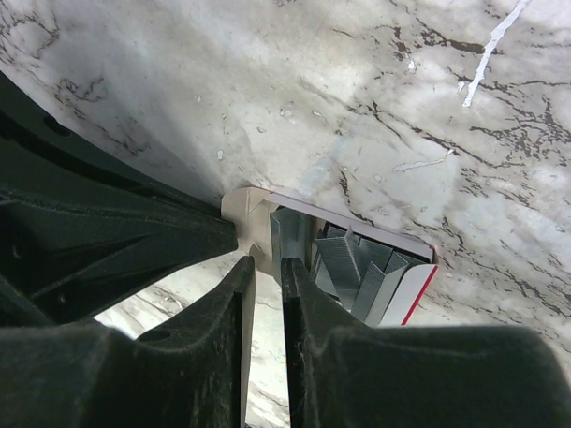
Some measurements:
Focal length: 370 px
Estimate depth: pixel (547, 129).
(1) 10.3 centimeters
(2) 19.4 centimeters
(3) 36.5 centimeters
1

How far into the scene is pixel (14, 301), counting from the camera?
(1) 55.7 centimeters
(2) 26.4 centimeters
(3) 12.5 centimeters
3

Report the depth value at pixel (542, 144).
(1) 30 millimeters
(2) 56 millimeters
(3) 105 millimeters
3

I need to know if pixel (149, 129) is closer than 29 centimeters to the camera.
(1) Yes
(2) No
1

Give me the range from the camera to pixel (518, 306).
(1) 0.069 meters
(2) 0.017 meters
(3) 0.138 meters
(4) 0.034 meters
3

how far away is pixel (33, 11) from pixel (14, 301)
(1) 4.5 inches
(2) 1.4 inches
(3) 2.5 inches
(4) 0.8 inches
1

